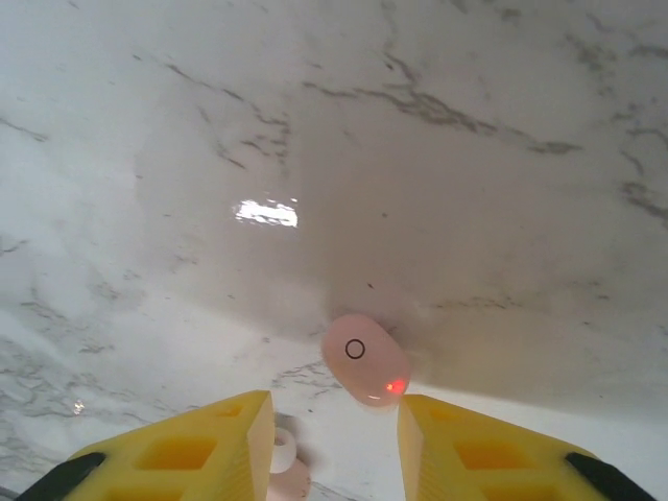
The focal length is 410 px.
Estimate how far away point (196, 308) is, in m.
0.110
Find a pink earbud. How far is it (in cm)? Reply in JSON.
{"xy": [365, 358], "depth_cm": 9.2}
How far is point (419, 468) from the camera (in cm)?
7.3
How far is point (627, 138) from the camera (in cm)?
6.3
